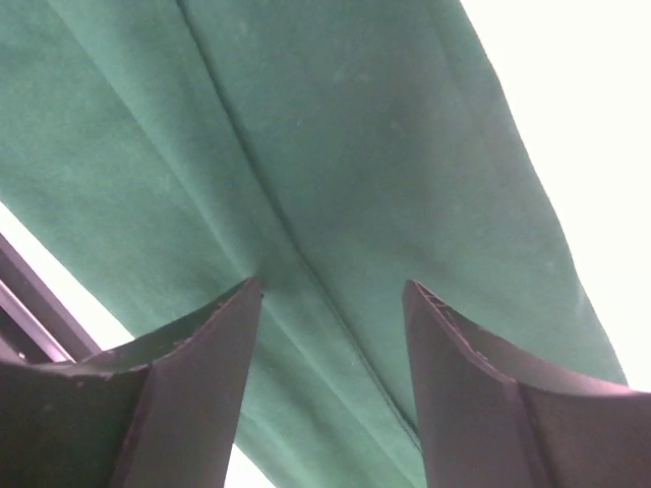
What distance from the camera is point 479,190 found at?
0.153 meters

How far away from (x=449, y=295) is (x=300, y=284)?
0.219 feet

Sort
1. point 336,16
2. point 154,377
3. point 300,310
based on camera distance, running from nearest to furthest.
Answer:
point 154,377 < point 336,16 < point 300,310

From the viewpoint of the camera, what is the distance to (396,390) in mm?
194

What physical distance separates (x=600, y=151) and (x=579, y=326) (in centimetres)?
8.1

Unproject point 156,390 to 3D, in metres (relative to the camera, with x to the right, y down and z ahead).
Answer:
(-0.029, 0.024, 0.071)

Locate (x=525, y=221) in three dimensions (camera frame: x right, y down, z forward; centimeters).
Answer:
(8.7, -1.5, 15.9)

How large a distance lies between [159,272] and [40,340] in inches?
2.90

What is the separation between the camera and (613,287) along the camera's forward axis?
18.9 cm

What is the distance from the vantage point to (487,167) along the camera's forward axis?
150 millimetres

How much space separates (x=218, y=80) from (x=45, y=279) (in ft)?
0.385

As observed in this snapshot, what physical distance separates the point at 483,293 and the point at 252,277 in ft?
0.339

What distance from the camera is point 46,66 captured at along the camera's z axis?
134 mm

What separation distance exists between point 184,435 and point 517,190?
0.479 feet

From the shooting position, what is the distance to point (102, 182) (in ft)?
0.490

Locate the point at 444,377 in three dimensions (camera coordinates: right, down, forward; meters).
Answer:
(0.033, 0.031, 0.098)

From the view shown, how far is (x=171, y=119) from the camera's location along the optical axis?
0.129m

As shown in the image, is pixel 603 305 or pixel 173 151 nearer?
pixel 173 151

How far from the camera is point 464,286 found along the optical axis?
6.72 inches

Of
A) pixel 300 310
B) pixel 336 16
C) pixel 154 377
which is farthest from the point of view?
pixel 300 310

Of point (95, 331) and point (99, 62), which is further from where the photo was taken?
point (95, 331)

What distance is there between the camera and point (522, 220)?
0.520 feet

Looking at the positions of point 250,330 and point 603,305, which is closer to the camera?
point 250,330
